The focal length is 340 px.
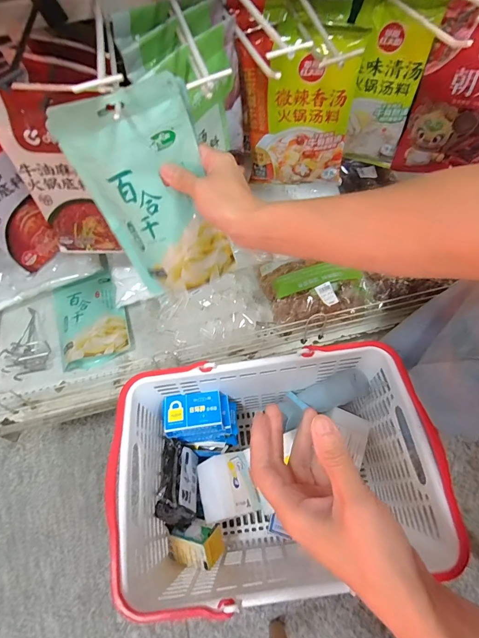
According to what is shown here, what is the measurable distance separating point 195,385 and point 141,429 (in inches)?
4.29

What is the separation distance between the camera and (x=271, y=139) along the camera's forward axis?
0.501 metres

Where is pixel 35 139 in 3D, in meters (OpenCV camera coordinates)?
(-0.223, -0.197, 0.370)

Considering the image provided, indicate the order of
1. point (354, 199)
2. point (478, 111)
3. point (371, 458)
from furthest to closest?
point (371, 458)
point (478, 111)
point (354, 199)

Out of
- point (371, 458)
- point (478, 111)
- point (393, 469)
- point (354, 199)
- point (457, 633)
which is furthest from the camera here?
point (371, 458)

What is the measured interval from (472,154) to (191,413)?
0.594 m

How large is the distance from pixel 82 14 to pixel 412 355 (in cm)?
62.5

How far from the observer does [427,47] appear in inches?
16.98

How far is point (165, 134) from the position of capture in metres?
0.348

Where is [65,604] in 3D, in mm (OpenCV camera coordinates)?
(-306, 501, 592)

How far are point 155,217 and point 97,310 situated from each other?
320 millimetres

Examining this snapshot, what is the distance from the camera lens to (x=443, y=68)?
443 millimetres

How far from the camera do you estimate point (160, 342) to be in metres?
0.627

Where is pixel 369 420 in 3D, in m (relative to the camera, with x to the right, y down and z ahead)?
(0.233, 0.183, 0.606)

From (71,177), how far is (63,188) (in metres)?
0.021

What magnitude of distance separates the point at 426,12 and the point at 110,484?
733mm

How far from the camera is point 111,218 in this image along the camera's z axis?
0.400 m

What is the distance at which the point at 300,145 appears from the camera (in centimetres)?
50.1

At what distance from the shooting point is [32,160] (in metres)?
0.391

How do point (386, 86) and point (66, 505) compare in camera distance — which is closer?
point (386, 86)

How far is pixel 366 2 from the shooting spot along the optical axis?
0.431m

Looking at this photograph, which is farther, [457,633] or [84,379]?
[84,379]

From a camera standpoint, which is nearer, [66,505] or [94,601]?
[94,601]
